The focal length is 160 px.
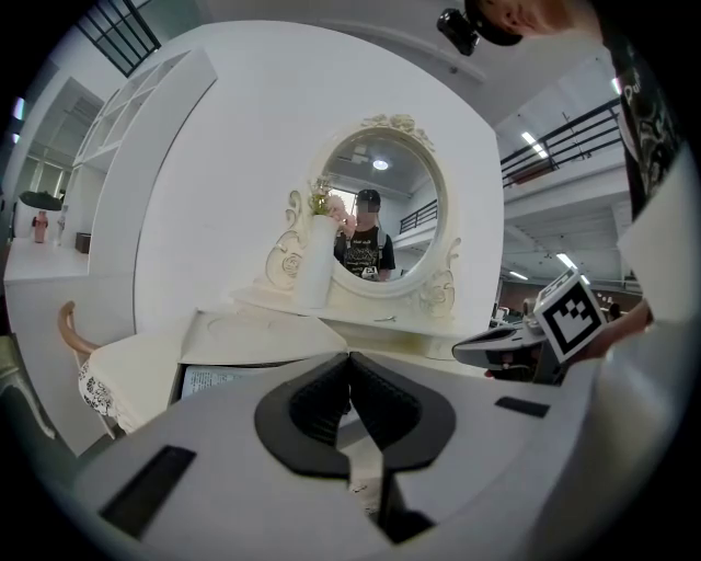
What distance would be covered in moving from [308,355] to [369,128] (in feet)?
2.39

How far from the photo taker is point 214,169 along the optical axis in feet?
1.51

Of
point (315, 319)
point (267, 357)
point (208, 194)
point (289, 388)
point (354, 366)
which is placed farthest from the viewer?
point (208, 194)

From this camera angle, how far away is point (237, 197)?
0.47m

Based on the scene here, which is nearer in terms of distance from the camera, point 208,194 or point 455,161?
point 208,194

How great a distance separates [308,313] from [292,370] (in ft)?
1.01

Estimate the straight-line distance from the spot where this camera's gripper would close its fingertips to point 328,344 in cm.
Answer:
17.5

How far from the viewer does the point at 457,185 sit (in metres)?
0.55

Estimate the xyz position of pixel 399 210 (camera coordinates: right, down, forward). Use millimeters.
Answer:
(184, -238, 568)

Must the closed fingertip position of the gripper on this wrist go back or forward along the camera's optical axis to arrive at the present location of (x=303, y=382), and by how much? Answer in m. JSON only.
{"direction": "back", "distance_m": 0.041}

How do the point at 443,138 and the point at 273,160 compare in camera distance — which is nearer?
the point at 273,160

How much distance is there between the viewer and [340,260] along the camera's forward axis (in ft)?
1.68

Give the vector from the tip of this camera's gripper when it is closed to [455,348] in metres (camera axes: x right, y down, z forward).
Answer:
(0.141, 0.050, 0.088)

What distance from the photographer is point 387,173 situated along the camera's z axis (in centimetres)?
55.5

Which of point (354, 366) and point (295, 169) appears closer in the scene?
point (354, 366)

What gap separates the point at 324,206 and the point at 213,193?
1.498ft

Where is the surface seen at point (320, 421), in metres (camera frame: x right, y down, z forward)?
(-0.015, 0.078, 0.071)

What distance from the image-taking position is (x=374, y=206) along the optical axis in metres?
0.55

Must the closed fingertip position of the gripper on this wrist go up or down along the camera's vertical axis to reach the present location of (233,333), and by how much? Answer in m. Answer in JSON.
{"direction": "down", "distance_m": 0.035}

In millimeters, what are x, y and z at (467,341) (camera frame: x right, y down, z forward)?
(171, 95, 199)

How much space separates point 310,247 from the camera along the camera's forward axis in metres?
0.42

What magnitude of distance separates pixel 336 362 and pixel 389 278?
0.48 metres

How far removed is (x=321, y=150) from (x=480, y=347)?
65.4 centimetres

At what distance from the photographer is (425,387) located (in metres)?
0.06

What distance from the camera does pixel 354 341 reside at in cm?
48.3

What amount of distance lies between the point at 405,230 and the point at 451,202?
223 millimetres

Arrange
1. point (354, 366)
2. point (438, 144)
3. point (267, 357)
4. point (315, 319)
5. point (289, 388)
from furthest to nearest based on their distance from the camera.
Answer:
point (438, 144) → point (315, 319) → point (267, 357) → point (354, 366) → point (289, 388)
